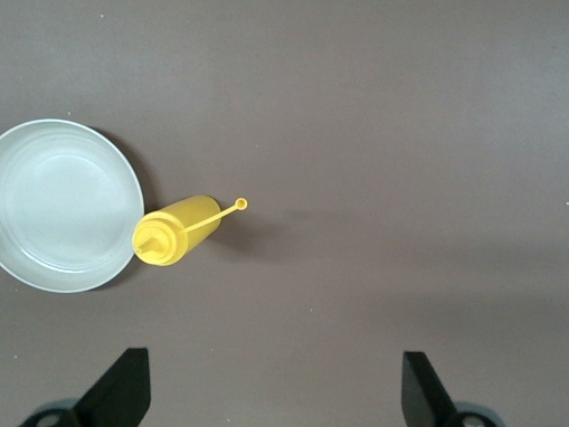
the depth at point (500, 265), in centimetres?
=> 49.5 cm, roughly.
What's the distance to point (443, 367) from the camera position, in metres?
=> 0.520 m.
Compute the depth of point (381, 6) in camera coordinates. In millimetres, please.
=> Roughly 458 mm.
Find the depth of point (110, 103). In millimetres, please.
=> Estimated at 500 mm.
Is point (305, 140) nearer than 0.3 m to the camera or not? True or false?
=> false
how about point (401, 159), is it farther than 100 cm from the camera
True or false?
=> false
